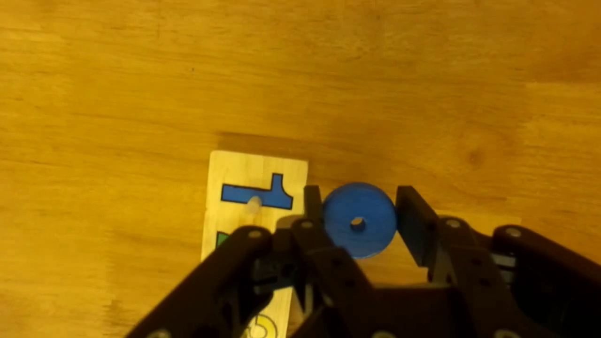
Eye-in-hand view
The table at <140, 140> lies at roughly 19.8 centimeters from the camera.
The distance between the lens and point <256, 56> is 18.9 centimeters.
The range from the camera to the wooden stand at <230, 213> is 19.7 centimeters.
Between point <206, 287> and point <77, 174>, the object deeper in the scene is point <77, 174>.
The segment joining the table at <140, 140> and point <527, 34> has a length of 22.0 centimeters.
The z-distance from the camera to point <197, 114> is 19.4 centimeters.
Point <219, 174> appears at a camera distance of 19.4 centimeters.
